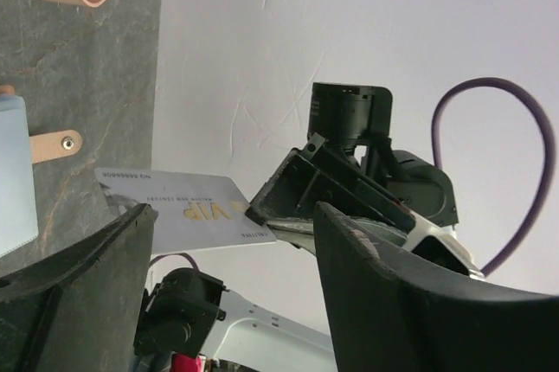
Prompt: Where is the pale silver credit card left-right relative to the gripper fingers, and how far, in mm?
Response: The left/right gap between the gripper fingers and the pale silver credit card measures 17 mm left.

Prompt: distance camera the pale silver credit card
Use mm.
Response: From the lens, the pale silver credit card is about 188 mm away.

